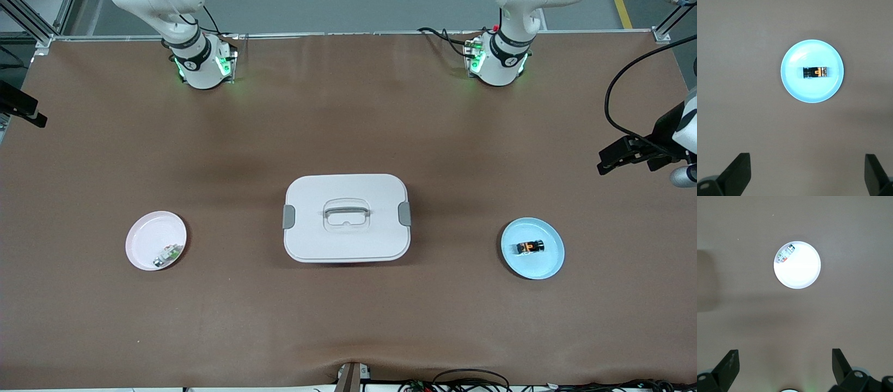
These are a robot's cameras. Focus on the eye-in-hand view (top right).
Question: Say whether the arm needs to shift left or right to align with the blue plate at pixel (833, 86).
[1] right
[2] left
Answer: 1

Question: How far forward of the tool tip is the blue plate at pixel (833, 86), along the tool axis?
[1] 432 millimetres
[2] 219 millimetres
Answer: 1

